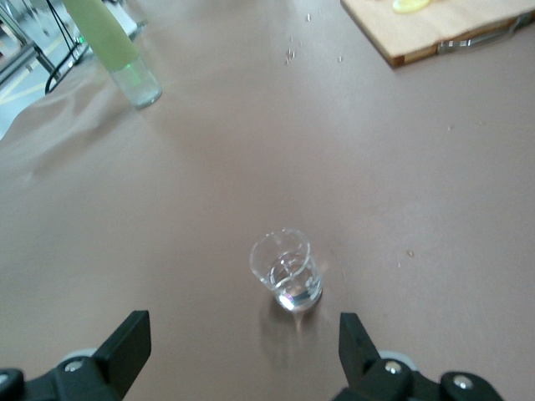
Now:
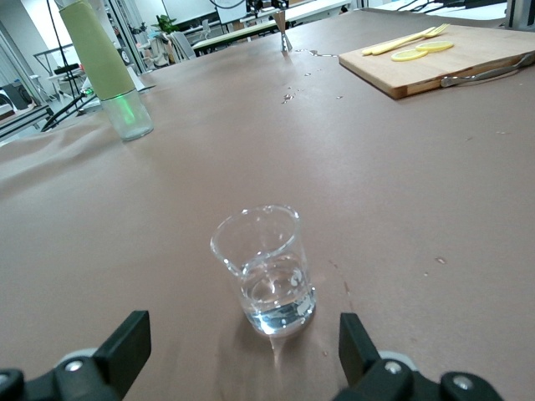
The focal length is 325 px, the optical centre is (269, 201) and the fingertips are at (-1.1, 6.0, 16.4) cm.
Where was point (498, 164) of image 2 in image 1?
[470, 161]
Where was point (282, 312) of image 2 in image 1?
[300, 298]
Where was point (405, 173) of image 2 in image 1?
[393, 164]
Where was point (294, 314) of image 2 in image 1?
[308, 299]
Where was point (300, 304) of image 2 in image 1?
[312, 293]
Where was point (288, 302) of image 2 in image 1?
[304, 291]
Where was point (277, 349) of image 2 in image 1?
[298, 320]
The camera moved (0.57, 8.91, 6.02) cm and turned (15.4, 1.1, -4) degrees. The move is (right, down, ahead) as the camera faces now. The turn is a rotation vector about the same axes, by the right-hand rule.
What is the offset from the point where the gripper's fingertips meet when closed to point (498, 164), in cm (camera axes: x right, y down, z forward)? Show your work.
Match in image 1: (470, 161)
Lens distortion: small
Without the rotation = (470, 161) rotated by (-15.4, -1.1, 4) degrees = (462, 263)
Disparity in y = 263 − 164 = 99 px
Pixels from centre = 263 − 201 = 62 px
Depth = (focal length × move down − pixels from centre × move ahead) / disparity = (325 × 8.91 − 62 × 6.02) / 99 = (2895.75 − 373.24) / 99 = 2522.51 / 99 = 25.5 cm
Right of the camera ≈ 18.2 cm
Down from the camera ≈ -2.9 cm
From the fingertips = (right, down, depth) − fingertips = (18.2, -2.9, 25.5) − (-1.1, 6.0, 16.4) = (19.3, -8.9, 9.1) cm
Would the fingertips close on that exact spot? no
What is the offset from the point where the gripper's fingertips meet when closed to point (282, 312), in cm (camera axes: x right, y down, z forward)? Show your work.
Match in image 1: (300, 298)
Lens distortion: small
Without the rotation = (300, 298) rotated by (-15.4, -1.1, 4) degrees = (286, 406)
Disparity in y = 406 − 312 = 94 px
Pixels from centre = 406 − 201 = 205 px
Depth = (focal length × move down − pixels from centre × move ahead) / disparity = (325 × 8.91 − 205 × 6.02) / 94 = (2895.75 − 1234.1) / 94 = 1661.65 / 94 = 17.7 cm
Right of the camera = (x − centre x) × depth / focal length = (282 − 269) × 17.7 / 325 = 0.7 cm
Down from the camera = (y − centre y) × depth / focal length = (312 − 201) × 17.7 / 325 = 6.0 cm
From the fingertips = (right, down, depth) − fingertips = (0.7, 6.0, 17.7) − (-1.1, 6.0, 16.4) = (1.8, 0.0, 1.3) cm
Would the fingertips close on that exact spot? maybe
